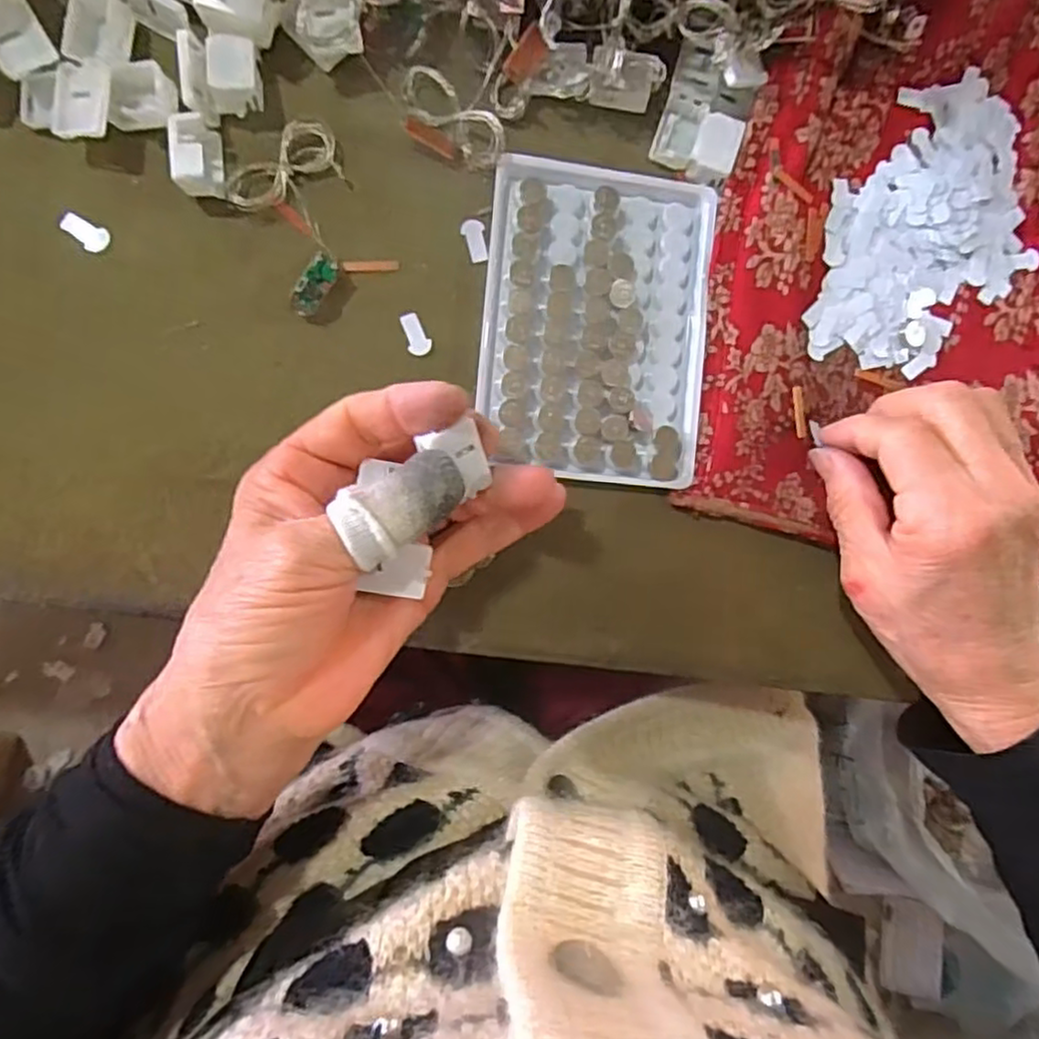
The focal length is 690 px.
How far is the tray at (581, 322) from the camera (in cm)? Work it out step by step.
Edges: (604, 168), (576, 480)
True size ≈ 13.1 cm
Size in pixels = √((604 - 576)² + (480 - 168)²) = 313 px
Depth = focal length × true size / size in pixels = 690 × 13.1 / 313 = 28.9 cm
